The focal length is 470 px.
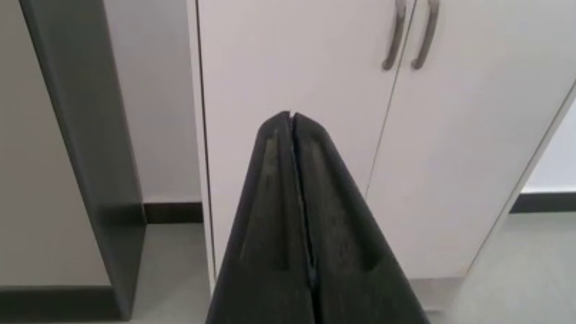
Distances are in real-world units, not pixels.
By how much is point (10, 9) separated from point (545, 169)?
132.0 cm

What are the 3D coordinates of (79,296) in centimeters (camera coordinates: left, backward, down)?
(45.8, -99.6, 29.3)

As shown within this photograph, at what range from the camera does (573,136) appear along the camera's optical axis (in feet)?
4.135

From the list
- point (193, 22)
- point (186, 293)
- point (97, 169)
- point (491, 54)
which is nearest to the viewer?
point (193, 22)

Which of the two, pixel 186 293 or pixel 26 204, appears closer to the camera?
pixel 26 204

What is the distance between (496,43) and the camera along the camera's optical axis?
0.653 m

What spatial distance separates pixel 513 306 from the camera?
120.3 centimetres

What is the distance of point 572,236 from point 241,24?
3.959 feet

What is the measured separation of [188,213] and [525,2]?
0.948 meters

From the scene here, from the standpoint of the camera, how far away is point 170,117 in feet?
3.505

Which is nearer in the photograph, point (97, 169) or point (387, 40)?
point (387, 40)

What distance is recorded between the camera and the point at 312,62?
0.632 meters

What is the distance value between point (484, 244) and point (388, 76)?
1.616ft

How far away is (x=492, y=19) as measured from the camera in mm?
625

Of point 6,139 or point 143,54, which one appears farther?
point 143,54

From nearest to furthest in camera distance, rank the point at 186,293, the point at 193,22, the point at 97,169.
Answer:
the point at 193,22
the point at 97,169
the point at 186,293

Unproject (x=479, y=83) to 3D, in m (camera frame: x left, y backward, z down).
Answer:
(-0.274, -0.698, -0.114)

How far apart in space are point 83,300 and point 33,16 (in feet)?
2.249

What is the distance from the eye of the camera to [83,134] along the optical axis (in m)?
0.737

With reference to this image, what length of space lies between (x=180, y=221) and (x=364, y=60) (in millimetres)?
811

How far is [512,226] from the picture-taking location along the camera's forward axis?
1348mm

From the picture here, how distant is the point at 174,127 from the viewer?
1.091 meters

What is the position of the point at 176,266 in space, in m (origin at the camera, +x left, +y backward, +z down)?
(0.291, -1.190, 0.266)
